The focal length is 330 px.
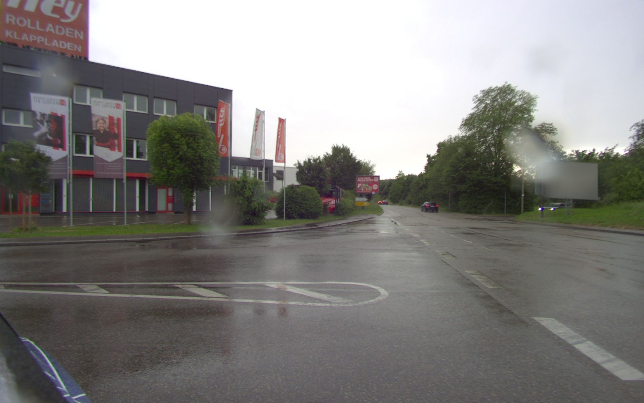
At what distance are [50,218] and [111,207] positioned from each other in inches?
156

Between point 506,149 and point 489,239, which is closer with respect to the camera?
point 489,239

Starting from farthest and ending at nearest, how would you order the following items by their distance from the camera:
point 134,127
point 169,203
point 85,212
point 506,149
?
1. point 506,149
2. point 169,203
3. point 134,127
4. point 85,212

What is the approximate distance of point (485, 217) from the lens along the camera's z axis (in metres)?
42.2

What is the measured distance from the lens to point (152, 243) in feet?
41.9

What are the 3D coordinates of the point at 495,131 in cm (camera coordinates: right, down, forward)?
(2169, -818, 4072)

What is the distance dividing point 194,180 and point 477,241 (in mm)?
13992

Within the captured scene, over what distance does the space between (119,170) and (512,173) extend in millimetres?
43998

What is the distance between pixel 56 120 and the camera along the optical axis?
1674cm

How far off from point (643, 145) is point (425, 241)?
161 feet

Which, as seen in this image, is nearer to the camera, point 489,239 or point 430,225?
point 489,239

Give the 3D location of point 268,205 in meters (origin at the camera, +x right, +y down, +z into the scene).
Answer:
(-2.88, 0.28, 20.01)

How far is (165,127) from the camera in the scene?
17.3 meters

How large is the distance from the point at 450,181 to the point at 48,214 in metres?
43.7

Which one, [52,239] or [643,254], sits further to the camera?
[52,239]

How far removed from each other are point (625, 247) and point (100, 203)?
32018 millimetres

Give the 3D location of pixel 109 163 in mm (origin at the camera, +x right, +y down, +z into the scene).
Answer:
(-11019, -1903, 17771)

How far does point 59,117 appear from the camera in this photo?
16.8 m

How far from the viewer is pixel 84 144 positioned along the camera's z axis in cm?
3022

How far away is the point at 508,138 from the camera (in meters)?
38.4

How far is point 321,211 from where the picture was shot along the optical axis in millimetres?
26208

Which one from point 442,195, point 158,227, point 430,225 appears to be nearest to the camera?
point 158,227

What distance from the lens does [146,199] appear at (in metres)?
29.7
